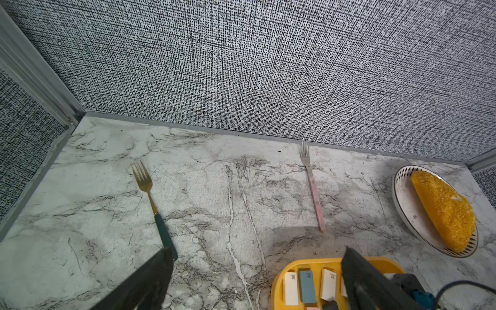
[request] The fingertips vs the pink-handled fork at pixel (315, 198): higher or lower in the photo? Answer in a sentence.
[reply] In the photo, the fingertips appear lower than the pink-handled fork at pixel (315, 198).
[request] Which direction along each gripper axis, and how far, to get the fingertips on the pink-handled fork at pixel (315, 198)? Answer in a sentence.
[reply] The fingertips will meet the pink-handled fork at pixel (315, 198) after a gripper-frame move of 13.9 cm right, 16.4 cm down and 24.7 cm forward.
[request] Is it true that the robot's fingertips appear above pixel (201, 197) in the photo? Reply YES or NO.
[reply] NO.
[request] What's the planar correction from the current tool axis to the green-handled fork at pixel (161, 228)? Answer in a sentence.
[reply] To center the green-handled fork at pixel (161, 228) on the tool axis, the gripper moves 16.3 cm left and 15.2 cm down.
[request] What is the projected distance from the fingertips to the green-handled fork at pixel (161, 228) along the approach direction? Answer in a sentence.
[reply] The green-handled fork at pixel (161, 228) lies ahead of the gripper tips, along the gripper axis, by 15.7 cm.
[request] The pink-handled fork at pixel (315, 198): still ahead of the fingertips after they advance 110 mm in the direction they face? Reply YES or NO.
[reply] YES
